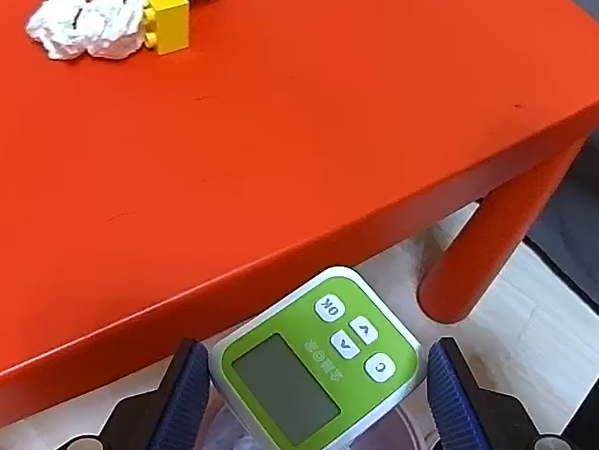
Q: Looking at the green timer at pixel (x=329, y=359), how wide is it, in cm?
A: 4.7 centimeters
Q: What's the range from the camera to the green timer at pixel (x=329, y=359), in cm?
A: 12.2 centimeters
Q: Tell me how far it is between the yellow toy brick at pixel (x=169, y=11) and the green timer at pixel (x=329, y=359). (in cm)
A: 21.3 centimeters
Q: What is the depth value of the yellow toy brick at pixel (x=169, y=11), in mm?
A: 248 millimeters
